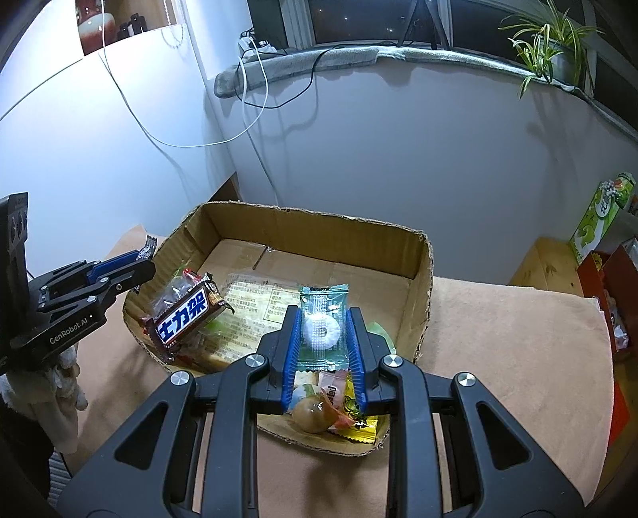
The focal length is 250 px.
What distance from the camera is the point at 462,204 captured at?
557mm

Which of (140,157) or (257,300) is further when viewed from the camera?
(140,157)

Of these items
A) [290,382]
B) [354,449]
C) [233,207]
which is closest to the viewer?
[290,382]

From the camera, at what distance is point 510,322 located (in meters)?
0.179

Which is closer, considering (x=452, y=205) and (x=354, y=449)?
(x=354, y=449)

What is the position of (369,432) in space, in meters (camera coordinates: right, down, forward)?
(0.030, 0.113, 0.120)

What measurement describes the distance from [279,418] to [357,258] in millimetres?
160

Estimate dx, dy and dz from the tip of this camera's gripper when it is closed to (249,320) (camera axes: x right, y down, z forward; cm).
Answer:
(-5.8, 1.8, 5.5)

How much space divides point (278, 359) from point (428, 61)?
0.540 meters

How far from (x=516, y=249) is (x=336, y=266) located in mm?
673

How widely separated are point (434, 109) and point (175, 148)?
602 millimetres

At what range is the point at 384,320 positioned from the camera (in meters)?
0.205

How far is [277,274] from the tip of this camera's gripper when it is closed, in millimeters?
136

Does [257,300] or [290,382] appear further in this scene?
[257,300]

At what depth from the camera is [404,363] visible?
0.075m

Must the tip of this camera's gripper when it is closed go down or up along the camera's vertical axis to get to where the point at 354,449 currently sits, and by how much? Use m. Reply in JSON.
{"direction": "down", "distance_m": 0.071}

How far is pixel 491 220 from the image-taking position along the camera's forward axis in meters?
0.553

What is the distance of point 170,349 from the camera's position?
153mm

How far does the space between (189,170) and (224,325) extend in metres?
0.528

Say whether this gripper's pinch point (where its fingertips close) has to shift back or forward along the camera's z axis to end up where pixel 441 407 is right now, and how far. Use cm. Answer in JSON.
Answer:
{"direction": "back", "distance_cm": 6.7}

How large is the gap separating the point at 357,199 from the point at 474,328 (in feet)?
1.735

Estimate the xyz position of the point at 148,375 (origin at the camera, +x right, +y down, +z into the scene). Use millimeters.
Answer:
(-189, 136, 195)

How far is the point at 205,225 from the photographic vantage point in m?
0.281

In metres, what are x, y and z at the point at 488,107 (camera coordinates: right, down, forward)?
(0.350, -0.302, 0.358)

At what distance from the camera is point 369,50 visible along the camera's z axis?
0.362 m

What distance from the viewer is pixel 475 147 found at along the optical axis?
17.23 inches

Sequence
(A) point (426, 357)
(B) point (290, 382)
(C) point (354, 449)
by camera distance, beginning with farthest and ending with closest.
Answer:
(A) point (426, 357) > (C) point (354, 449) > (B) point (290, 382)
